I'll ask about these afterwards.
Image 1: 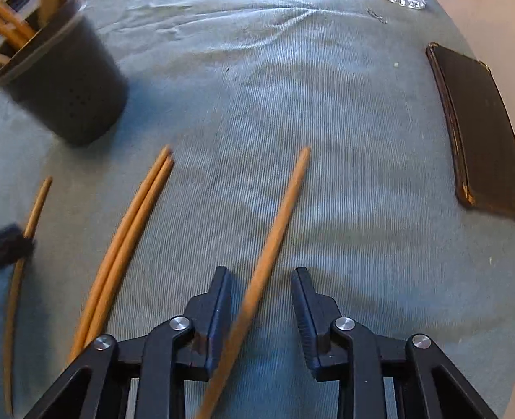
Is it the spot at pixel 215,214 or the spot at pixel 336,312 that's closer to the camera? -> The spot at pixel 336,312.
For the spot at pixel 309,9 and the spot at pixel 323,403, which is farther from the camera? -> The spot at pixel 309,9.
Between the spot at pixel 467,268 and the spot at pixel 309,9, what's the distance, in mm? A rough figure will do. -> 255 millimeters.
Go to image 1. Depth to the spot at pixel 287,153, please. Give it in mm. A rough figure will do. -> 147 millimeters.
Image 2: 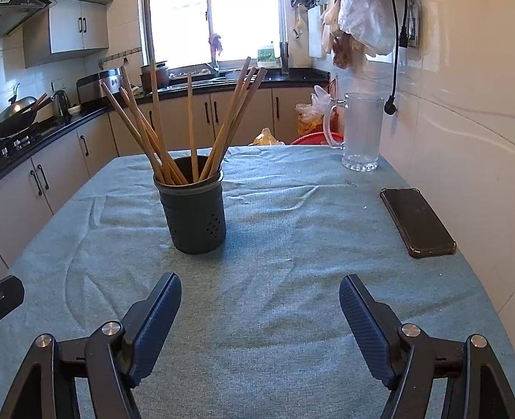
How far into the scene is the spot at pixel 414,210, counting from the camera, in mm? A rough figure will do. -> 352 millimeters.
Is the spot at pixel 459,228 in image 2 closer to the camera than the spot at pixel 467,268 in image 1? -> No.
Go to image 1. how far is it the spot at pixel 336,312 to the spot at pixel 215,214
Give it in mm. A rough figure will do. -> 82 millimeters.
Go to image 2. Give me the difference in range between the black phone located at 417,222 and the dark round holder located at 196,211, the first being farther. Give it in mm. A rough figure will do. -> 45 millimeters.
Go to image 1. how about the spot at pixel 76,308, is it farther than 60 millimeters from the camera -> Yes.
